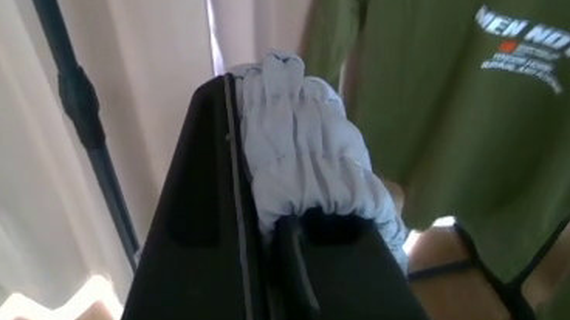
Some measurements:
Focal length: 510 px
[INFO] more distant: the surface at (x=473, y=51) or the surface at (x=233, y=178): the surface at (x=473, y=51)
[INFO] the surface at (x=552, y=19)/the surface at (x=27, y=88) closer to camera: the surface at (x=552, y=19)
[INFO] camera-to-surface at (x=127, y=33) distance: 67.3 centimetres
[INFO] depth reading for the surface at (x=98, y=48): 67.2 centimetres
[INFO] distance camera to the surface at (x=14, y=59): 64.1 centimetres
